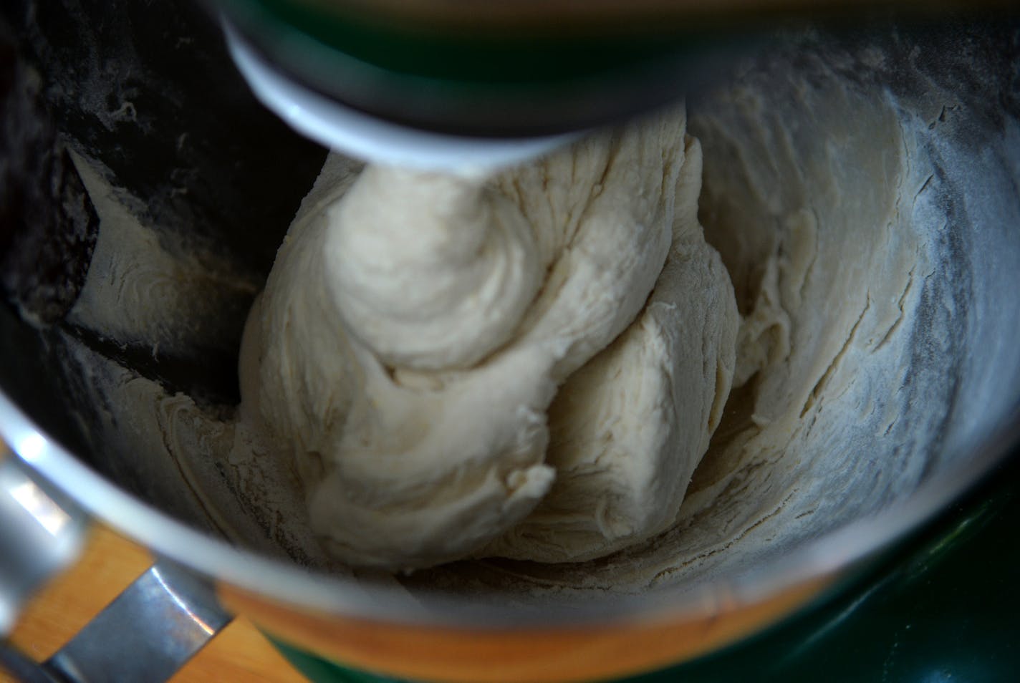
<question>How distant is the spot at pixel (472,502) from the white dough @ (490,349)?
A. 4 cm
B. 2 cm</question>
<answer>A</answer>
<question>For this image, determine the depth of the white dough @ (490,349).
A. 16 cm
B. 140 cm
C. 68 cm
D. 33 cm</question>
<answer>D</answer>
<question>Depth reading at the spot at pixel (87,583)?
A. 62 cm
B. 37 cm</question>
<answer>B</answer>
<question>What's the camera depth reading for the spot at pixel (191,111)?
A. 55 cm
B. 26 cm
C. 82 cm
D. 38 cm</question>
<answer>D</answer>
